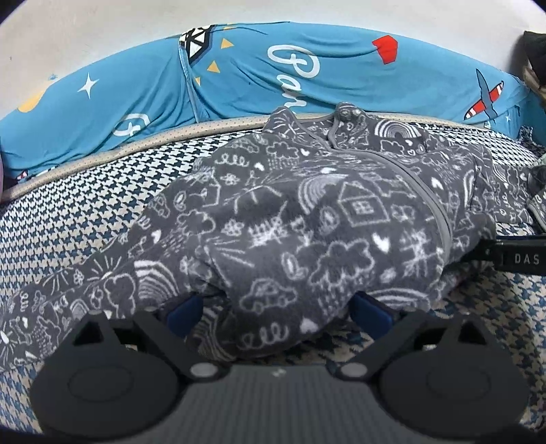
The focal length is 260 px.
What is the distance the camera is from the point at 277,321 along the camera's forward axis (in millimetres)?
132

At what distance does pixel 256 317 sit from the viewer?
13.1 cm

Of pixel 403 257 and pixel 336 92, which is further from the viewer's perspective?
pixel 336 92

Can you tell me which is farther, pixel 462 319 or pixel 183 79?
pixel 183 79

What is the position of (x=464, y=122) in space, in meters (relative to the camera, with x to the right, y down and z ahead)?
(0.411, -0.247, 0.404)

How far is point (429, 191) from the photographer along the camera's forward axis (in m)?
0.152

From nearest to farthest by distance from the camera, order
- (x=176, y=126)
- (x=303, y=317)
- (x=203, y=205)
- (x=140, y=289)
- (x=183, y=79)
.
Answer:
1. (x=303, y=317)
2. (x=140, y=289)
3. (x=203, y=205)
4. (x=183, y=79)
5. (x=176, y=126)

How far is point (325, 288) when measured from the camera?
0.441 ft

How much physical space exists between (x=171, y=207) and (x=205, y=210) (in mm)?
41

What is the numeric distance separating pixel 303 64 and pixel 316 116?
0.092 m

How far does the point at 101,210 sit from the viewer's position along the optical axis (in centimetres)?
26.6

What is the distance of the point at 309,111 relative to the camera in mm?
382

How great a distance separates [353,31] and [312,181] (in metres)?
0.370

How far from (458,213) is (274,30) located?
1.224 ft

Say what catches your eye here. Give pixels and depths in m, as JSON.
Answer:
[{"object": "houndstooth cushion", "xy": [85, 219], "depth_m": 0.259}]

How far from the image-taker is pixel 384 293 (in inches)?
5.31

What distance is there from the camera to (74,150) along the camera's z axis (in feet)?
1.112

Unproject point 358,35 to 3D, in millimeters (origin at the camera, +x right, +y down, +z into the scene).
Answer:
(139, -344, 319)
